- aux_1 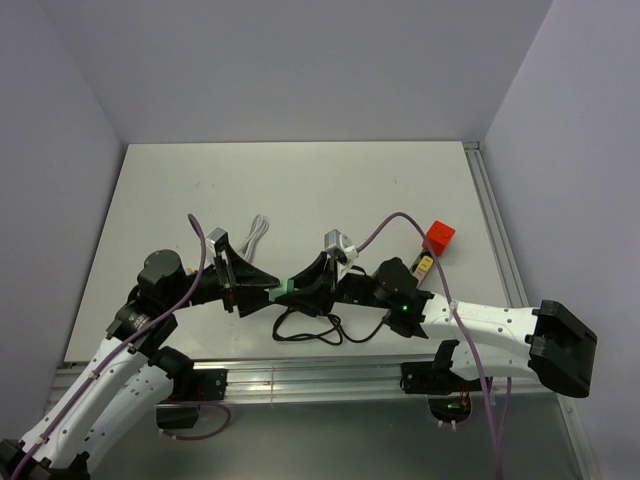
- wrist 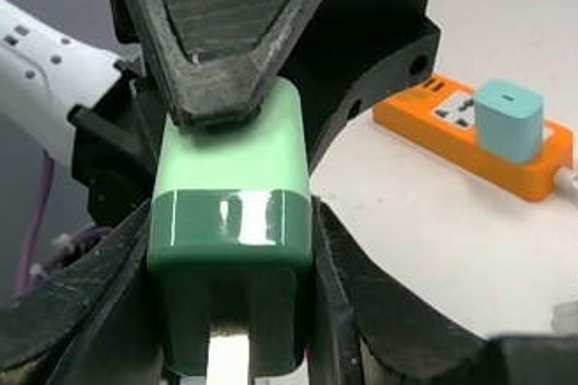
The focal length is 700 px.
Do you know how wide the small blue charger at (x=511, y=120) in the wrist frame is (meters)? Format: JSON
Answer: {"value_m": 0.043}
